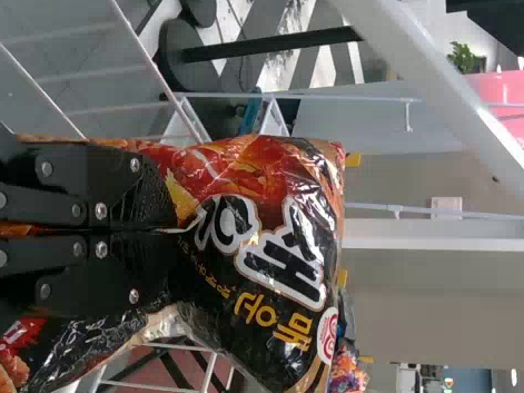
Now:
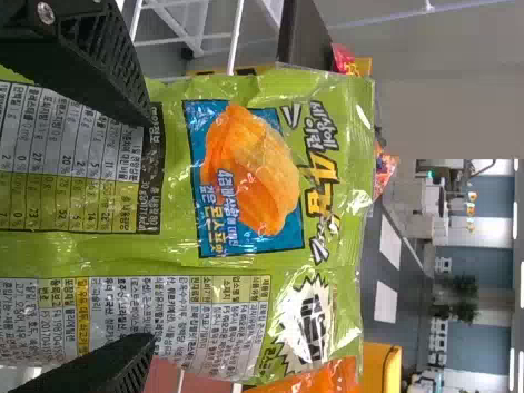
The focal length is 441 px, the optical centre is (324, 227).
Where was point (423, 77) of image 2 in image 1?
[397, 291]
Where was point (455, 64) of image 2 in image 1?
[427, 282]
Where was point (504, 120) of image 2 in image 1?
[476, 334]
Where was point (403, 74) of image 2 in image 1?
[378, 286]
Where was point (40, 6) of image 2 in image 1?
on the gripper
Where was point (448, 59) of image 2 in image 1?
[421, 277]
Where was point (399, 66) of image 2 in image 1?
[375, 279]
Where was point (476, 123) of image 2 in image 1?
[449, 334]
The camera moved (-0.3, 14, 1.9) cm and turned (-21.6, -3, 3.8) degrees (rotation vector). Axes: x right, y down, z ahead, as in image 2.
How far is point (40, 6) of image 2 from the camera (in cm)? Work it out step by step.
In image 1: it moves with the camera, so can't triangulate
Depth ≈ 9.9 cm
